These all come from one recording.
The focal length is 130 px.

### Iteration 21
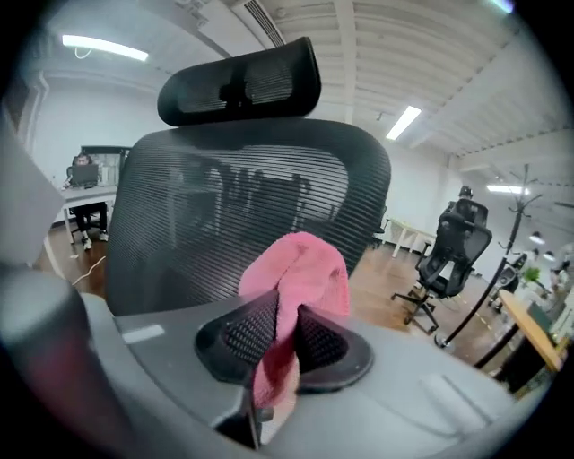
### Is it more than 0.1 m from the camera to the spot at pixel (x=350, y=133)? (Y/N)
Y

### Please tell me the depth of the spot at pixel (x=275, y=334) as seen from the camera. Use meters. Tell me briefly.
About 0.091 m from the camera.

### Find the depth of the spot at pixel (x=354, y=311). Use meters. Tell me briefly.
1.014 m or so.


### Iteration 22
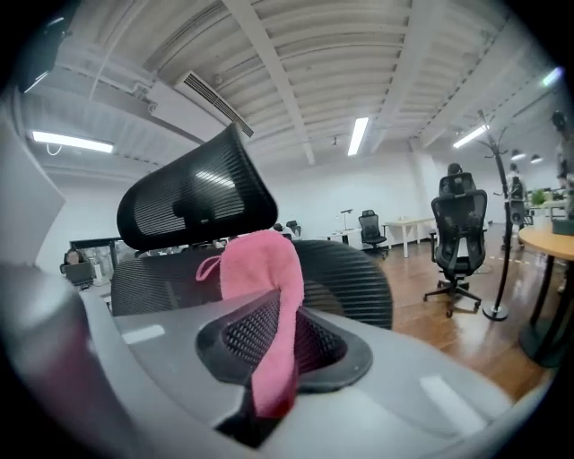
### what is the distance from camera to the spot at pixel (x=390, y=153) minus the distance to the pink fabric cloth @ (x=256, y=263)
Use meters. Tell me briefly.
Depth difference is 2.637 m.

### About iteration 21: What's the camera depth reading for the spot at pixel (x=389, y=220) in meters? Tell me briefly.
Maybe 2.790 m.


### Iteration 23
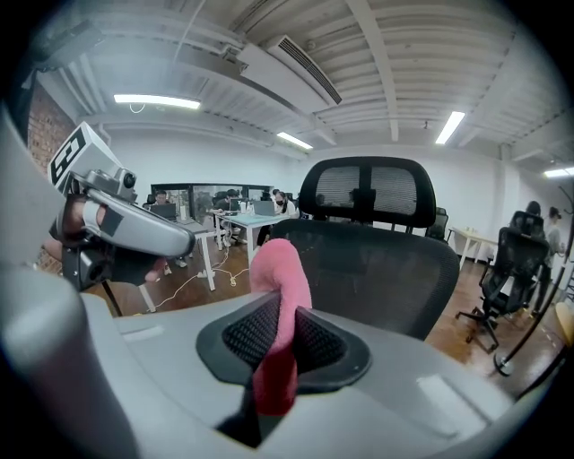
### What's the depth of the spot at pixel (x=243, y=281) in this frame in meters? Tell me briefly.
The depth is 1.581 m.

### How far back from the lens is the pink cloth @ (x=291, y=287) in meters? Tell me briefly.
It's 0.103 m away.

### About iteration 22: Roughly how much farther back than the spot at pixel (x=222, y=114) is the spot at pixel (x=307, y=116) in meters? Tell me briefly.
0.555 m farther.

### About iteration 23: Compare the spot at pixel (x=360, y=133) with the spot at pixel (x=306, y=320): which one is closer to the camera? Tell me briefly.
It's the spot at pixel (x=306, y=320).

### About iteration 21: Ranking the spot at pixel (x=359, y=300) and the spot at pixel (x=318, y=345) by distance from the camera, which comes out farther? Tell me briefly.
The spot at pixel (x=359, y=300) is more distant.

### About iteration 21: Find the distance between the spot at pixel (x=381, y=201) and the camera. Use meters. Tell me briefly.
That's 0.114 m.

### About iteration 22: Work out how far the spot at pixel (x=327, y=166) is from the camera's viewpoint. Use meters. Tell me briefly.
Somewhere near 3.264 m.

